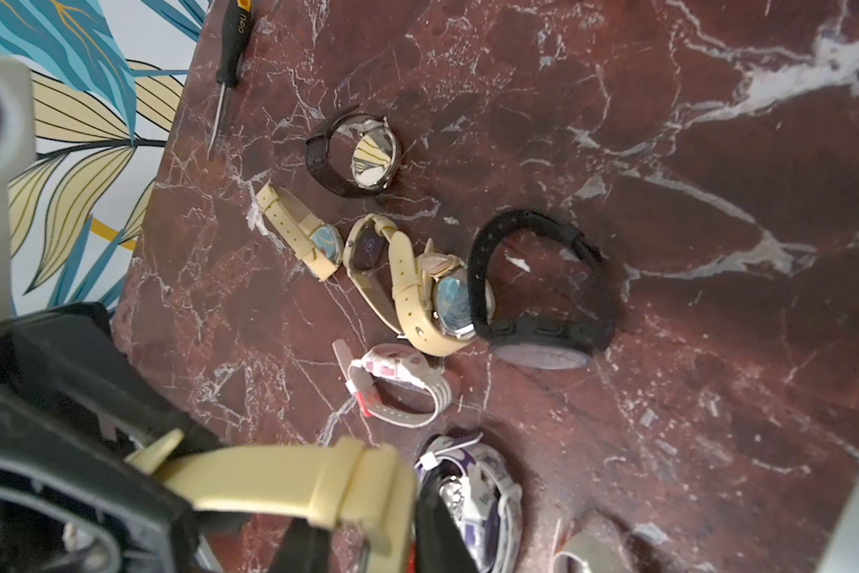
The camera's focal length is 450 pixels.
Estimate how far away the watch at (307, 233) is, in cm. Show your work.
Actual size ≈ 7.3 cm
Edges: (262, 188), (338, 264)
Size in the image = √((338 − 262)² + (264 − 188)²) = 107 px
Distance = focal length × actual size / size in the image = 450 × 7.3 / 107 = 30.7 cm
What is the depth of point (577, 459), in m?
0.209
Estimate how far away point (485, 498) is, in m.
0.212
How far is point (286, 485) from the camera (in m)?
0.084
